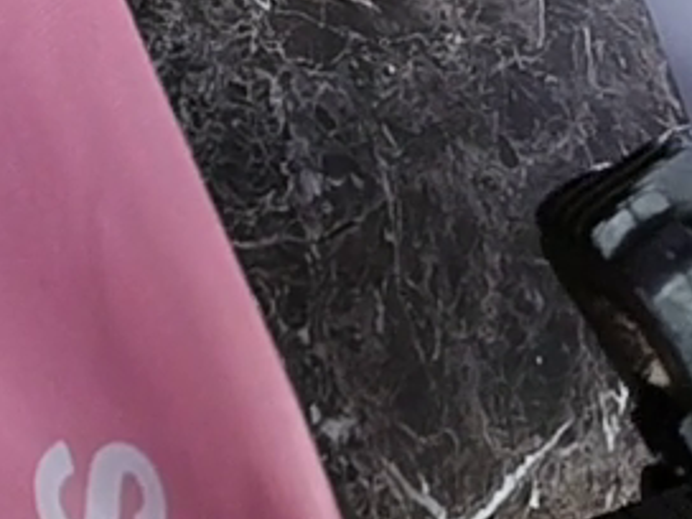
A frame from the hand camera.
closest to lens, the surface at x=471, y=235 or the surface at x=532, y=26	surface at x=471, y=235
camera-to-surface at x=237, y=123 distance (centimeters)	27.1
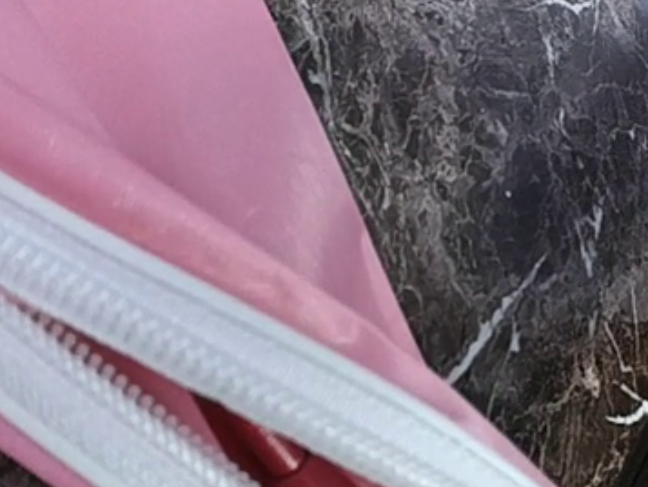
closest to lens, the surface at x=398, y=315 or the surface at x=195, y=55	surface at x=195, y=55
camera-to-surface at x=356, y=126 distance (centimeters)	20.0
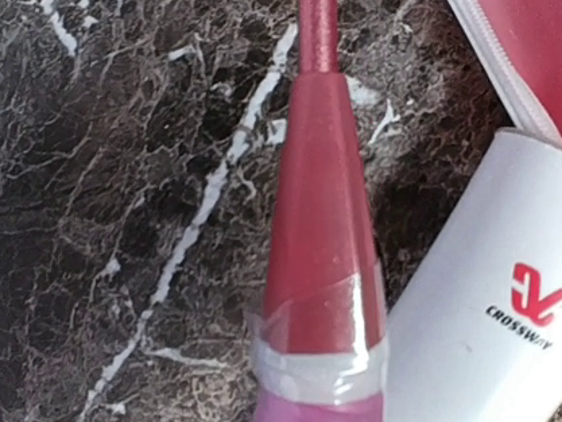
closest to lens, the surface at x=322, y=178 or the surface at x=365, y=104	surface at x=322, y=178
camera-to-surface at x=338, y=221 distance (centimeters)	7.0
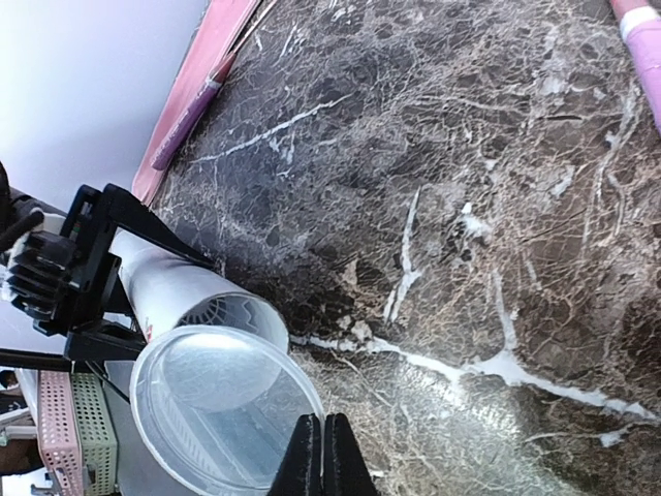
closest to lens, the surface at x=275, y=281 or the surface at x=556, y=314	surface at x=556, y=314
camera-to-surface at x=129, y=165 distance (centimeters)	64.8
